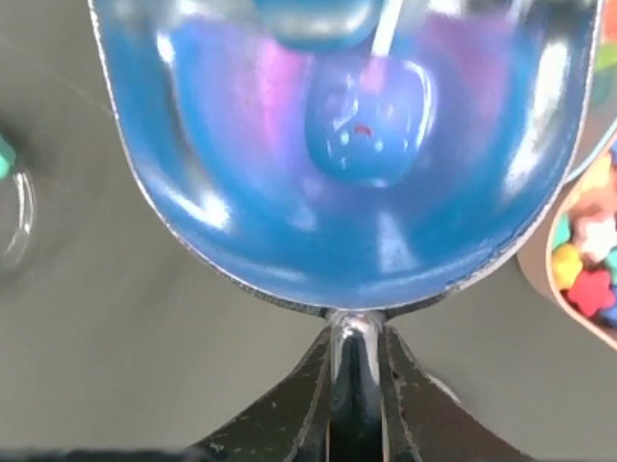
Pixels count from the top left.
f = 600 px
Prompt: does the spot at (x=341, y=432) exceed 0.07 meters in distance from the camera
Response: Yes.

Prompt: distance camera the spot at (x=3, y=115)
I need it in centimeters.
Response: 25.5 centimeters.

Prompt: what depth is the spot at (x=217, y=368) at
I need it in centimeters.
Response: 28.1 centimeters.

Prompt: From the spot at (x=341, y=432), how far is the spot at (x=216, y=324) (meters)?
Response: 0.200 meters.

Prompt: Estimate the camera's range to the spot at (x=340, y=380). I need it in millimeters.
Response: 103 millimeters.

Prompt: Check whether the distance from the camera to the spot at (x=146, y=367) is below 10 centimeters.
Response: No.

